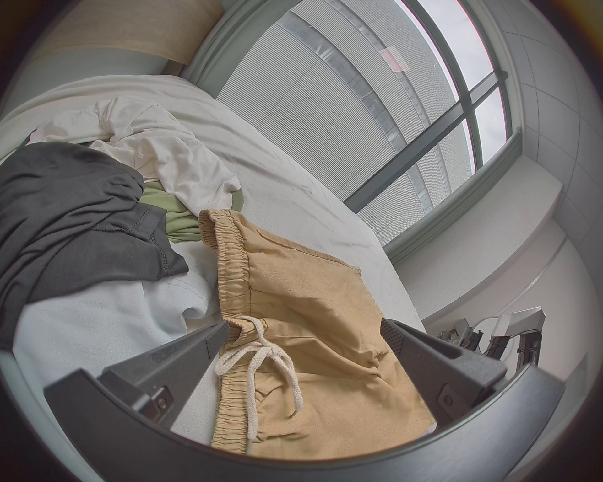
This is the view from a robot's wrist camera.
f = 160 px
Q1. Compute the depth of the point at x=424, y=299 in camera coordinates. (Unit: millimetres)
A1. Depth: 1515 millimetres.

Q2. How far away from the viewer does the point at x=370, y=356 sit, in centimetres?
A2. About 20.8 centimetres from the camera.

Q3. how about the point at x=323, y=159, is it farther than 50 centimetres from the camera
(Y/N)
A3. Y

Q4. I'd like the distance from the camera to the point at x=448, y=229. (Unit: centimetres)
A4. Roughly 155.3 centimetres from the viewpoint.

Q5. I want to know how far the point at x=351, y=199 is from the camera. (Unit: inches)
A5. 56.4 inches from the camera.

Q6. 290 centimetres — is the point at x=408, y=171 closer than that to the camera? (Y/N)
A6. Y

